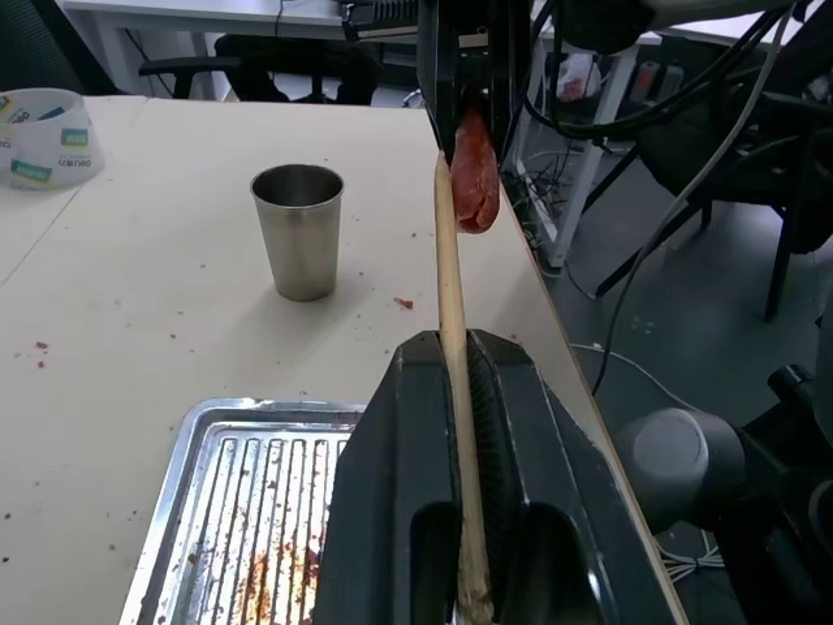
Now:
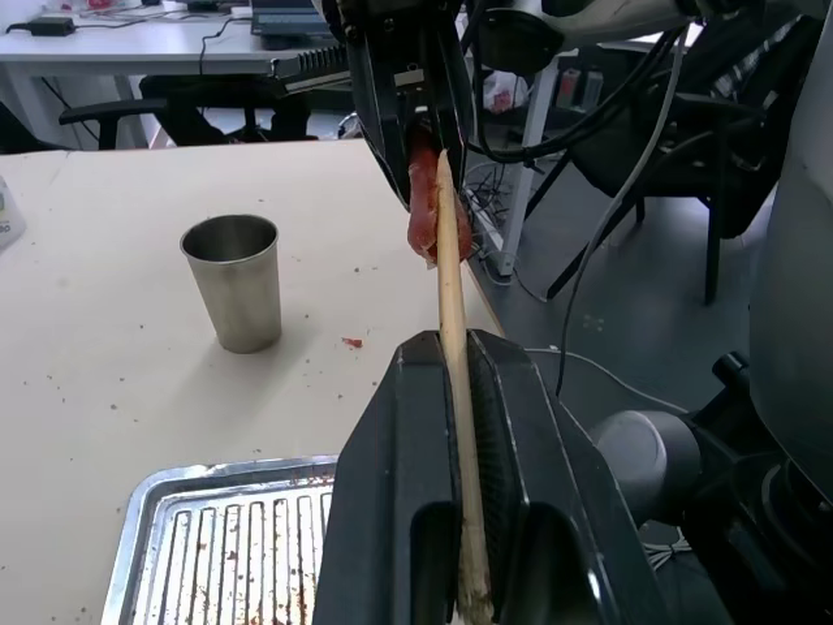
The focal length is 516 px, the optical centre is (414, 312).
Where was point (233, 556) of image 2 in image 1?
[273, 486]
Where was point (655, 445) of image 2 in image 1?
[697, 445]
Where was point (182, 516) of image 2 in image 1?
[229, 442]
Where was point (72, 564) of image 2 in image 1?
[125, 471]
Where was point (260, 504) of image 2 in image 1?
[303, 442]
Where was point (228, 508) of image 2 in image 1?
[272, 441]
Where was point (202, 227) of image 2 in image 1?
[272, 172]
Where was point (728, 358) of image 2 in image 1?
[786, 371]
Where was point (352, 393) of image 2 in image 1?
hidden
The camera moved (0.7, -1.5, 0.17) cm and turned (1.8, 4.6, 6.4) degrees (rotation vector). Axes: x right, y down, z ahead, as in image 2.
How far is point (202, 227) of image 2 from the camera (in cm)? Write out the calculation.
In image 1: (272, 172)
Lens distortion: small
With the camera's turn undone = (272, 172) rotated by (-1.8, -4.6, -6.4) degrees = (213, 205)
Disparity in y = 205 - 227 = -22 px
Pixels from centre = 205 - 312 = -107 px
Depth = (focal length × move down - pixels from centre × move ahead) / disparity = (516 × (-1.5) - (-107) × 0.17) / (-22) = (-774 - (-18.19)) / (-22) = -755.81 / (-22) = 34.4 cm
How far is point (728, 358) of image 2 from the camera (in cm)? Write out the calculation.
In image 1: (786, 371)
Lens distortion: too large to triangulate
Estimated depth ≈ 54.5 cm
